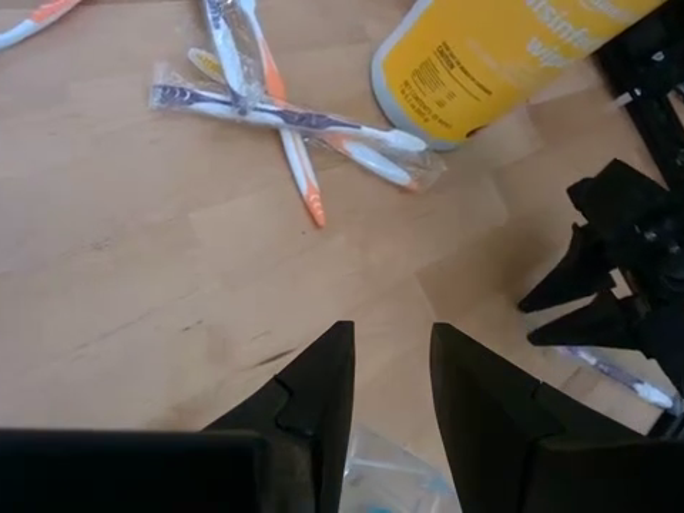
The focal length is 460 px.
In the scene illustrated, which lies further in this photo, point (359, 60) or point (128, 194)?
point (359, 60)

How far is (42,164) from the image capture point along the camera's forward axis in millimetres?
240

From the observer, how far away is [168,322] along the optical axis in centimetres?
24.7

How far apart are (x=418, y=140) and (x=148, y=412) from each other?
0.798ft

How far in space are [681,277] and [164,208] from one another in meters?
0.31

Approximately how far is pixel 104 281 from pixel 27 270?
1.34 inches

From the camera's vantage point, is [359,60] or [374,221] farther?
[359,60]

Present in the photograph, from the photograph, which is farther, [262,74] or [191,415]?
[262,74]

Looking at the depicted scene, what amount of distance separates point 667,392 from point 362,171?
1.257 ft

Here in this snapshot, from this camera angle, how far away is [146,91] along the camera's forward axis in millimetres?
278

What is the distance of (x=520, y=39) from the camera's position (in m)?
0.27

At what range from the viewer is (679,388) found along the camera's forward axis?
10.10 inches

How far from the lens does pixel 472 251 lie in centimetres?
37.3

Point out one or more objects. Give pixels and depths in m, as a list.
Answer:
- cup (486, 57): 0.290 m

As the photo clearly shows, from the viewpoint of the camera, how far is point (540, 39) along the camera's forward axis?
10.50 inches

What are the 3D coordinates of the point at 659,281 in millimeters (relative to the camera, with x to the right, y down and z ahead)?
(201, 16, 287)

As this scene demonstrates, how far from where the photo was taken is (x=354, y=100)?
0.36 metres

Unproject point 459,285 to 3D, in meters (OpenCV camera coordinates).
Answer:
(0.091, 0.023, 0.356)
